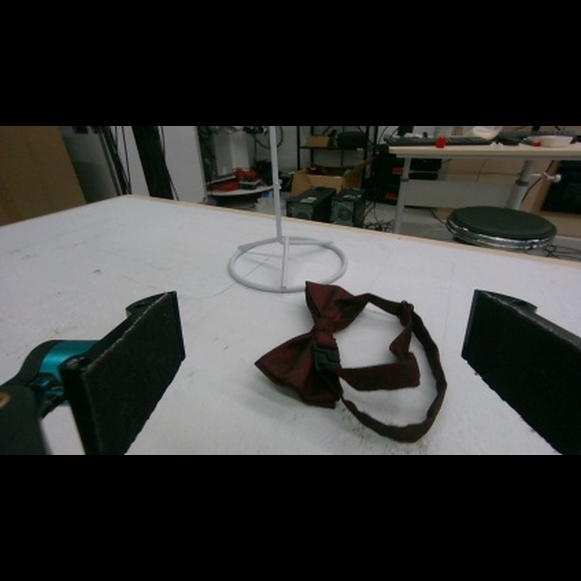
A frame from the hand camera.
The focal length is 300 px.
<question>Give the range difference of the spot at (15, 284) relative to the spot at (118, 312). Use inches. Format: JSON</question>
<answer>{"result_in": 2.0}</answer>
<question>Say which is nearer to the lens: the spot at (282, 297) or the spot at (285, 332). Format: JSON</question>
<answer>{"result": "spot at (285, 332)"}</answer>
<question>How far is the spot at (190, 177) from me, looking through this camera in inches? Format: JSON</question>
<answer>{"result_in": 95.3}</answer>
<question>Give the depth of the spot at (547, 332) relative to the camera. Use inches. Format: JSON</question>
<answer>{"result_in": 2.6}</answer>
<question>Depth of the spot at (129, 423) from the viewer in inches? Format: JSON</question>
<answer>{"result_in": 2.6}</answer>
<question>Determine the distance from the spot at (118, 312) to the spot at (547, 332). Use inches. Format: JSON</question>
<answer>{"result_in": 11.7}</answer>
